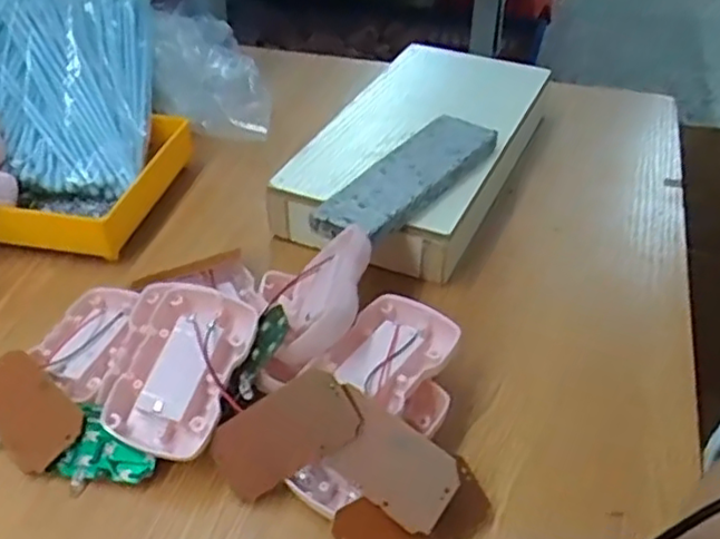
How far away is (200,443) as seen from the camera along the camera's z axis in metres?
0.361

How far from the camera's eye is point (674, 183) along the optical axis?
22.33 inches

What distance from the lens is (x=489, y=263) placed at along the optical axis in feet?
1.648

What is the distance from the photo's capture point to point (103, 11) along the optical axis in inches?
22.91

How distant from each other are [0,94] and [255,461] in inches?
14.38

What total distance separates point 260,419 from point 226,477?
34mm

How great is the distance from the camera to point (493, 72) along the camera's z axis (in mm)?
630

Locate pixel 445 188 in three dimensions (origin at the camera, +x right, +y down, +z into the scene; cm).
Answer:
(5.8, -5.5, 48.6)

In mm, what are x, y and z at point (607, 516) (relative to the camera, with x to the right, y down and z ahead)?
(119, 118, 344)

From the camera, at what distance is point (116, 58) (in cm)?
56.7

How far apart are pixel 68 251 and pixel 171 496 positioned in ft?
0.707

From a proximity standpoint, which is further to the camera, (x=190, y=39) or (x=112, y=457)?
(x=190, y=39)

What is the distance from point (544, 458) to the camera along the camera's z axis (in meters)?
0.375

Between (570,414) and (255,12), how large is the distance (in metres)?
1.326

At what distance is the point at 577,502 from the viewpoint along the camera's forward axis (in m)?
0.349

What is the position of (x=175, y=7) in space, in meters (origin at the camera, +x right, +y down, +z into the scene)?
(-0.165, -0.234, 0.642)

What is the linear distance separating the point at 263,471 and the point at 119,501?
0.073m

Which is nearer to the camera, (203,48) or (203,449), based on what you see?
(203,449)

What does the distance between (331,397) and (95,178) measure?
275 mm

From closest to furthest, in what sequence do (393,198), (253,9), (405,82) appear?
1. (393,198)
2. (405,82)
3. (253,9)

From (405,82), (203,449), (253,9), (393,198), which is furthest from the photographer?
(253,9)

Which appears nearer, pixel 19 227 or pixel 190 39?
pixel 19 227

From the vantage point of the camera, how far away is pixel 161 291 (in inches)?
16.40
